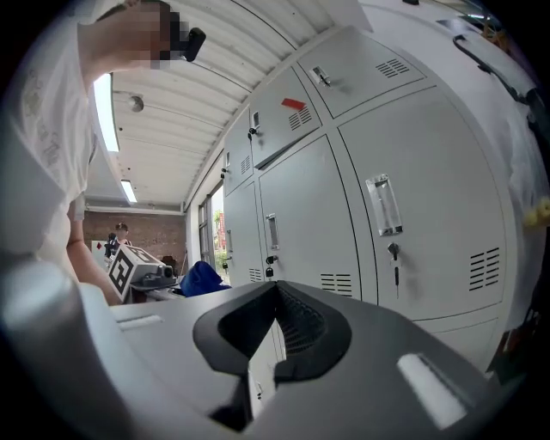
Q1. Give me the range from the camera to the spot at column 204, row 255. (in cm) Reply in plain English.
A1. Measured from the camera, the spot at column 204, row 255 is 360 cm away.

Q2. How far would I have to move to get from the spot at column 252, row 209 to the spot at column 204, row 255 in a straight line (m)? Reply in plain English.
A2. The distance separating the spot at column 252, row 209 and the spot at column 204, row 255 is roughly 3.95 m.

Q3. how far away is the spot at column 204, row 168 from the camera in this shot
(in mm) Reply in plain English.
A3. The spot at column 204, row 168 is at a depth of 2384 mm.

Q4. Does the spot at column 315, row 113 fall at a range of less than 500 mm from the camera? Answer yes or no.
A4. yes

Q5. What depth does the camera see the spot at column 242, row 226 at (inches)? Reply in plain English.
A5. In this image, the depth of the spot at column 242, row 226 is roughly 20 in.

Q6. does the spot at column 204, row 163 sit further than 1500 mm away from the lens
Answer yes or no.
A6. yes

